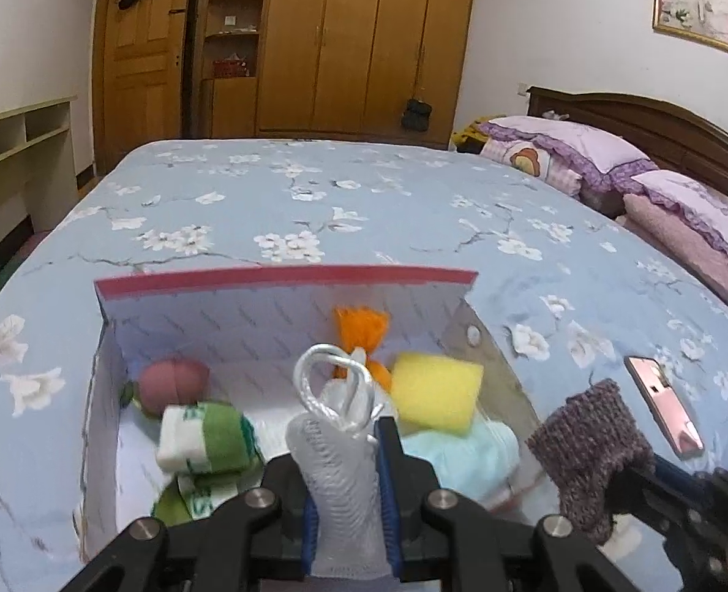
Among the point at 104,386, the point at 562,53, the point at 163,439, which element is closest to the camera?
the point at 163,439

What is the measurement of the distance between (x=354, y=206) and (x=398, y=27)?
2612 millimetres

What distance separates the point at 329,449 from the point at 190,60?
11.131 ft

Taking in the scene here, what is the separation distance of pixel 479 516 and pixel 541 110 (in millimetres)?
2519

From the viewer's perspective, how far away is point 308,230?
54.0cm

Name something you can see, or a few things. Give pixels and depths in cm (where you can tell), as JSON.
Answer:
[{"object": "sponge", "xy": [437, 392], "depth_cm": 25.6}, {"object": "box", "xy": [262, 285], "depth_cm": 24.1}, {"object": "phone", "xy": [664, 407]}, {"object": "bed", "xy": [360, 205], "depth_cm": 69.1}]

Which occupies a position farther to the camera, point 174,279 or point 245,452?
point 174,279

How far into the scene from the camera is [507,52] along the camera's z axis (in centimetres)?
220.3

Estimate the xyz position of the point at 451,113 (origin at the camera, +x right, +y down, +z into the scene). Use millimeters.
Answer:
(763, -1585, 2911)

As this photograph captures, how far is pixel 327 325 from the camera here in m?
0.288

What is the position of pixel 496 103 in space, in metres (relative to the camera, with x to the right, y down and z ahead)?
(1.001, -1.452, 2.430)

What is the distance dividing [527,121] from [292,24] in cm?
185.0

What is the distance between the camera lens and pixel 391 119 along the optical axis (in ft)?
9.184

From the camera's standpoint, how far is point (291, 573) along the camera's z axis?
0.196ft

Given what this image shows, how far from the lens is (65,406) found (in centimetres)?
20.9

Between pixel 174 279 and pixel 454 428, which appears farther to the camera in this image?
pixel 454 428

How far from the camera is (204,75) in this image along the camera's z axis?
251.5cm

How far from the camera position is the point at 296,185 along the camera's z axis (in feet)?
2.428
